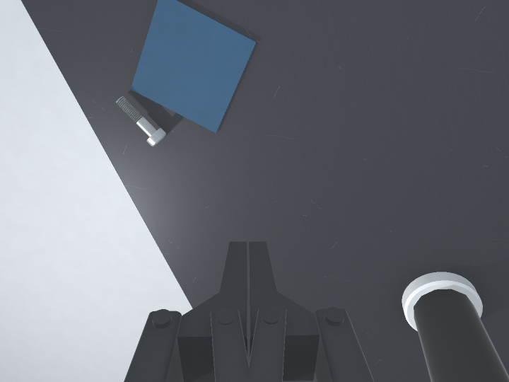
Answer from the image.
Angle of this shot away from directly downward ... 27 deg
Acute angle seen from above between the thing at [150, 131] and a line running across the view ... 47 deg
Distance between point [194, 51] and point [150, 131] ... 4.1 inches
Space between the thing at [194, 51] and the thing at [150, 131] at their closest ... 0.4 inches
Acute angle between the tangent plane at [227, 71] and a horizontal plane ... 0 deg
